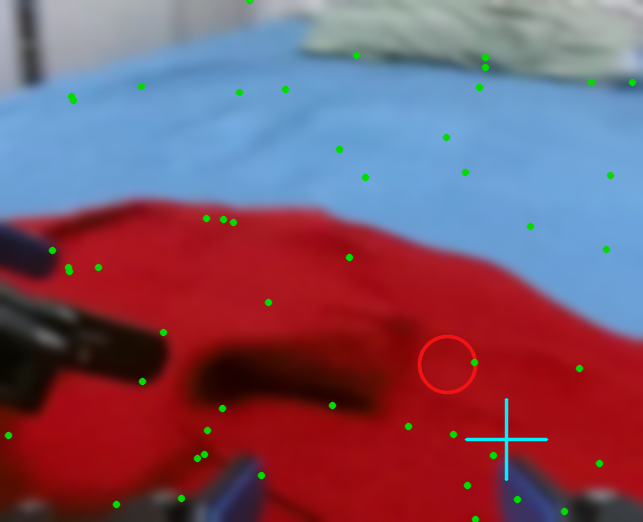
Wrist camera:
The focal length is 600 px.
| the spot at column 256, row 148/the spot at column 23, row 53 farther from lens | The spot at column 23, row 53 |
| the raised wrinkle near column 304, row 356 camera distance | 21.3 centimeters |
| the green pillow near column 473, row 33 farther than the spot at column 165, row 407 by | 83.2 centimeters |
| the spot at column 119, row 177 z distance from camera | 54.8 centimeters |
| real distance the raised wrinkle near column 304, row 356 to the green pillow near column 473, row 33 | 98.2 centimeters |
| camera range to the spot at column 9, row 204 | 49.1 centimeters |
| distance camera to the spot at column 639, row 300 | 31.2 centimeters |
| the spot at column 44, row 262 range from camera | 22.4 centimeters |
